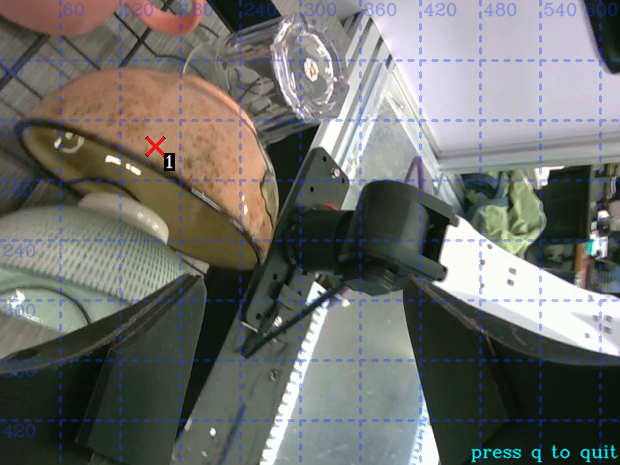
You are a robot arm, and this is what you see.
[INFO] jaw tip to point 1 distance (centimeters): 7.7
